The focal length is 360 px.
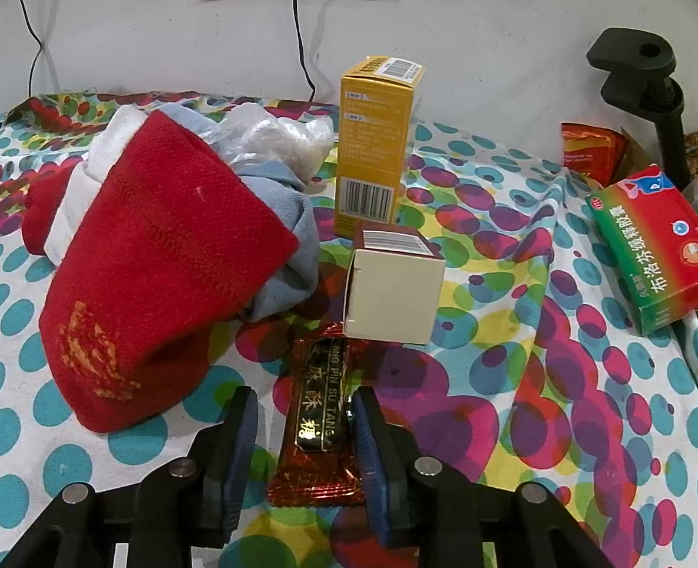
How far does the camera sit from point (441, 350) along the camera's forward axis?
0.148 m

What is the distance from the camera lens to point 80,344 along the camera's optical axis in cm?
8.4

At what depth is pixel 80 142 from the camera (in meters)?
0.261

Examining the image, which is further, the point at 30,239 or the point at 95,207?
the point at 30,239

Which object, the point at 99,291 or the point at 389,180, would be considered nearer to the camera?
the point at 99,291

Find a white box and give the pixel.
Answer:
(393, 290)

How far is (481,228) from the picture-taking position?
0.210 metres

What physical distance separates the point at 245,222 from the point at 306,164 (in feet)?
0.389

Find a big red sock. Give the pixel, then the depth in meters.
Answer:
[164, 284], 0.088 meters

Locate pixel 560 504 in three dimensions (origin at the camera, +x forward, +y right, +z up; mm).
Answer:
(61, 50, -48)

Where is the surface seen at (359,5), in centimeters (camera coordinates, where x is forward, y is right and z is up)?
(24.5, 1.7, 23.9)

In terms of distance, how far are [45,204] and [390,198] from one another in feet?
0.596

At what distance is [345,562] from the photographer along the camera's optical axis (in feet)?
0.286

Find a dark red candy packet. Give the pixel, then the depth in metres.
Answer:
(320, 426), 0.107 metres

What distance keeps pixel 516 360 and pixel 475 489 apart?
66 millimetres

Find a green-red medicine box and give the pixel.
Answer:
(664, 249)

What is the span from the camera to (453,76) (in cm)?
27.8

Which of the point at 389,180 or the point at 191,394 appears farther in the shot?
the point at 389,180

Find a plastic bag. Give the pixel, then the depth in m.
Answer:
(275,140), 0.188 m

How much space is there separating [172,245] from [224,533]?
74mm

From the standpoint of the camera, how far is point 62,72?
29.9 centimetres

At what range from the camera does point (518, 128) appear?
0.297 meters

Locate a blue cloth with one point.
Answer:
(299, 260)
